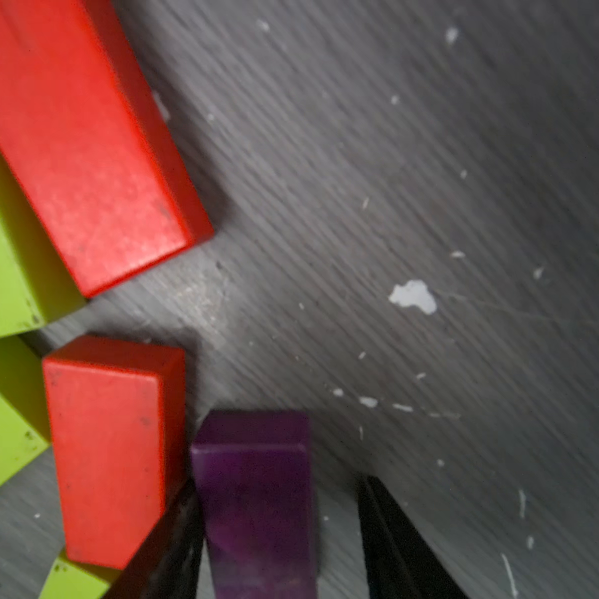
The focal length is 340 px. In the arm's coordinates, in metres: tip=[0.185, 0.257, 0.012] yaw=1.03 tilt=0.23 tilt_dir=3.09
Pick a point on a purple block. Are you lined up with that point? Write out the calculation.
Purple block: at (251, 448)
Spot straight below the gripper: (290, 493)
Gap right in the image: about -0.008 m
Gap up in the image: about 0.025 m
Image right, in the arm's axes = (cos(yaw), sin(yaw)) = (cos(1.03), sin(1.03)) = (0.515, 0.857)
Image up, in the arm's axes = (-sin(yaw), cos(yaw)) = (-0.857, 0.515)
Move = gap right * image right + gap up * image up = -0.008 * (0.515, 0.857) + 0.025 * (-0.857, 0.515) = (-0.026, 0.006) m
Target = tip + move = (0.185, 0.257) + (-0.026, 0.006) = (0.159, 0.263) m
Length of the move = sqrt((-0.026)^2 + 0.006^2) = 0.027 m
Lined up (within 0.02 m)? 0.027 >= 0.02, so no
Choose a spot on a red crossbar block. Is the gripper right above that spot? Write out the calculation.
Red crossbar block: at (44, 63)
Spot straight below the gripper: (290, 493)
Gap right in the image: about -0.043 m
Gap up in the image: about 0.097 m
Image right, in the arm's axes = (cos(yaw), sin(yaw)) = (cos(1.03), sin(1.03)) = (0.515, 0.857)
Image up, in the arm's axes = (-sin(yaw), cos(yaw)) = (-0.857, 0.515)
Move = gap right * image right + gap up * image up = -0.043 * (0.515, 0.857) + 0.097 * (-0.857, 0.515) = (-0.105, 0.013) m
Target = tip + move = (0.185, 0.257) + (-0.105, 0.013) = (0.080, 0.270) m
Length of the move = sqrt((-0.105)^2 + 0.013^2) = 0.106 m
Lined up (within 0.02 m)? 0.106 >= 0.02, so no
